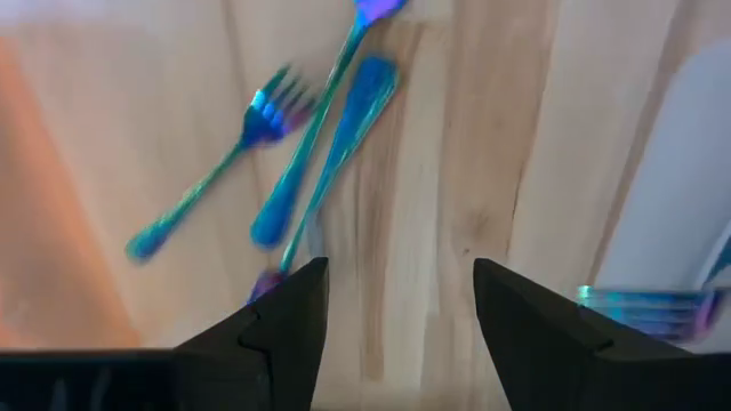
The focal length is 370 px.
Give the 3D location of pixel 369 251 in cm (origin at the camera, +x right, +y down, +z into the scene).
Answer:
(0.0, 2.5, 21.9)

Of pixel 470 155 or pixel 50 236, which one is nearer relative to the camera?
pixel 470 155

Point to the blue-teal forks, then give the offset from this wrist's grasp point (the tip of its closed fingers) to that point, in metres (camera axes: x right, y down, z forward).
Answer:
(266, 119), offset (-0.062, -0.065, 0.080)

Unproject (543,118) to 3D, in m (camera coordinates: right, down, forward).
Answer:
(0.081, -0.042, 0.171)

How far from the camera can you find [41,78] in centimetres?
19.5

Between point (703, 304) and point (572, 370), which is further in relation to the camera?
point (703, 304)

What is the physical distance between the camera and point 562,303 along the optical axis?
75mm

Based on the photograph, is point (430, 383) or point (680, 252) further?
point (430, 383)

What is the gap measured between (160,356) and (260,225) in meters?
0.192

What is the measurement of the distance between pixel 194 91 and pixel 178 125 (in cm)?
2.2

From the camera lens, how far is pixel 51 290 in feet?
0.896

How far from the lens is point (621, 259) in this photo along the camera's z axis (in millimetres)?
198

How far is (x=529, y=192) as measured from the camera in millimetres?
188

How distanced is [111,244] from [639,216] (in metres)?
0.315

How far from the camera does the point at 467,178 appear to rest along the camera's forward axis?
0.190m

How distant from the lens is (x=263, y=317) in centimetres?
6.8

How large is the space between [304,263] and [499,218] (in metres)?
0.118

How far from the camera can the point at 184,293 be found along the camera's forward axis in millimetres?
257
